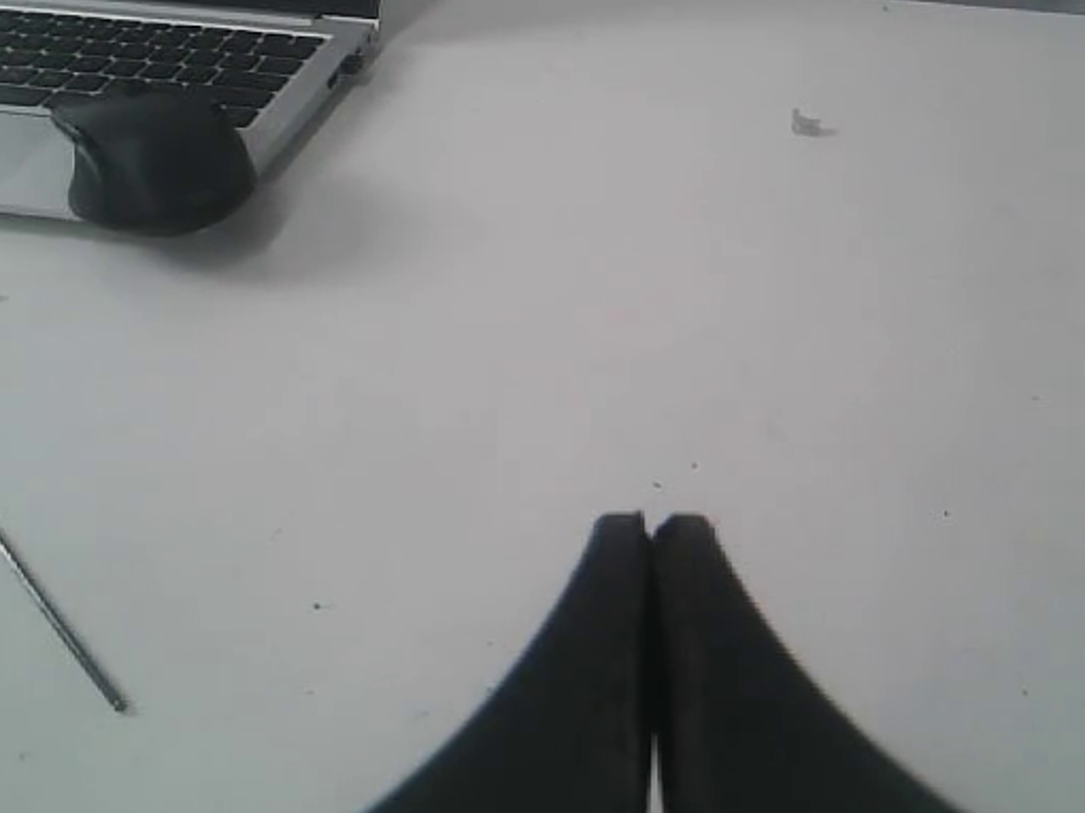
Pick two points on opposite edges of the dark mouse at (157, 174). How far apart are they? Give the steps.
Physical size ≈ 5.4 cm
Opposite edges: (146, 95), (167, 236)
Size in the image = √((167 - 146)² + (236 - 95)²) = 143 px
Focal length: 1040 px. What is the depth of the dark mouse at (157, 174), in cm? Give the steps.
Distance from the camera = focal length × physical size / size in the image = 1040 × 5.4 / 143 = 39.3 cm
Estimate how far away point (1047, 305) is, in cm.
41.1
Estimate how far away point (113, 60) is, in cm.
50.2
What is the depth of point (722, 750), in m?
0.072
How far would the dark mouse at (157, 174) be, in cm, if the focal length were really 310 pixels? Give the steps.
Distance from the camera = focal length × physical size / size in the image = 310 × 5.4 / 143 = 11.7 cm
